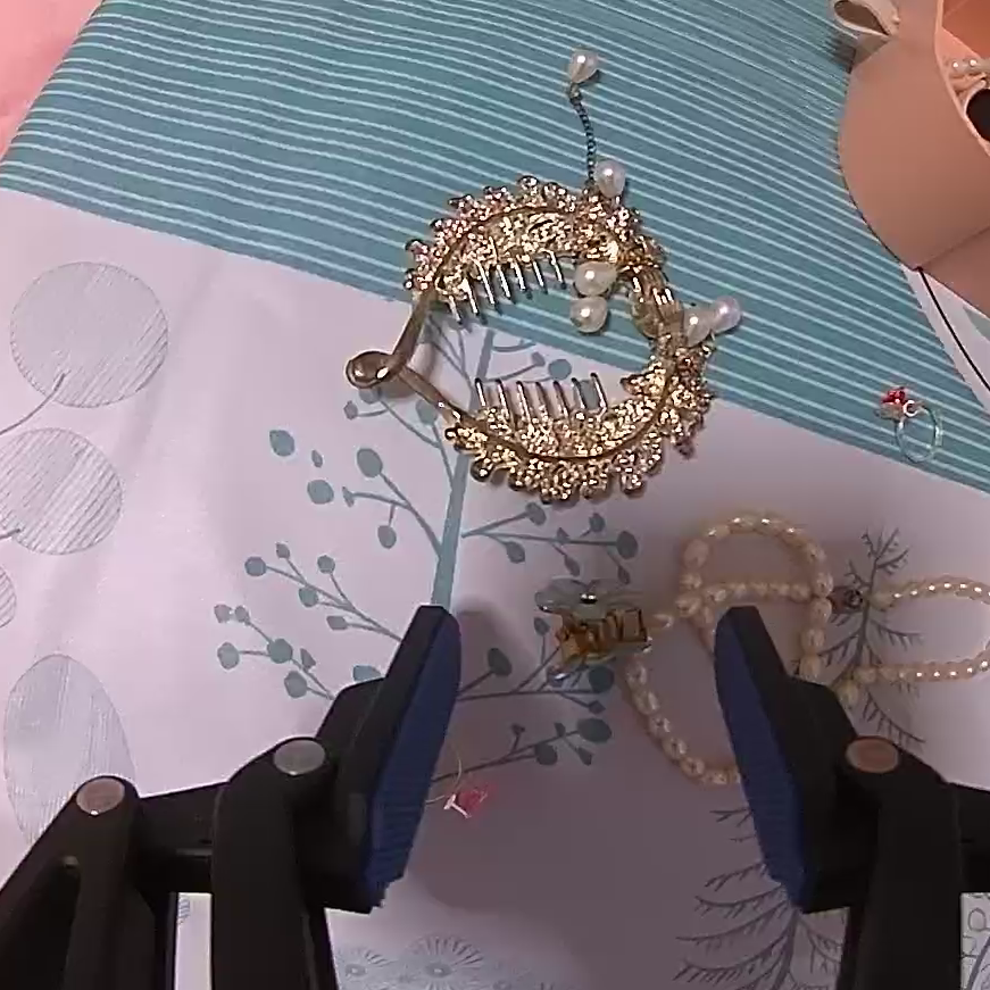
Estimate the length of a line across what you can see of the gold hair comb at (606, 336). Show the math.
True size ~ 7.5 cm
Edges: (450, 200), (702, 419)
Size in pixels = sqrt((702 - 450)**2 + (419 - 200)**2) = 334 px
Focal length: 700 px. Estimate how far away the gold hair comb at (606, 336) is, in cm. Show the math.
Depth = focal length * true size / size in pixels = 700 * 7.5 / 334 = 15.7 cm
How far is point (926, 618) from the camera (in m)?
0.166
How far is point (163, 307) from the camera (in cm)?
13.0
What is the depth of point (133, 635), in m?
0.117
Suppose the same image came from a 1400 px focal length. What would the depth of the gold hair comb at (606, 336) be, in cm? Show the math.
Depth = focal length * true size / size in pixels = 1400 * 7.5 / 334 = 31.4 cm
